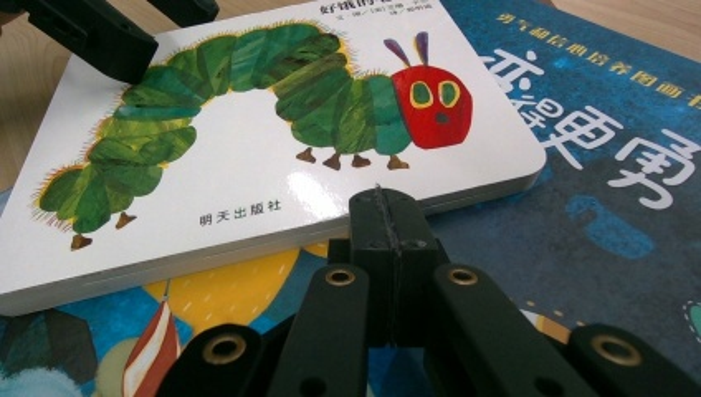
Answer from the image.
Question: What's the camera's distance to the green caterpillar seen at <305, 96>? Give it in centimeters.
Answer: 13.1 centimeters, roughly.

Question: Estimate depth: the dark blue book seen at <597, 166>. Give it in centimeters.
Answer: The dark blue book seen at <597, 166> sits about 11.9 centimeters away.

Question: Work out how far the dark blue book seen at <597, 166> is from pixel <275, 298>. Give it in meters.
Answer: Estimated: 0.113 meters.

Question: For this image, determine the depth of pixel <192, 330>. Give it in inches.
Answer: The camera is 4.2 inches from pixel <192, 330>.

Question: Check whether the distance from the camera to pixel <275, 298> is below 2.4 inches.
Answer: Nope

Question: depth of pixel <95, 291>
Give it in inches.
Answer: Approximately 4.2 inches.

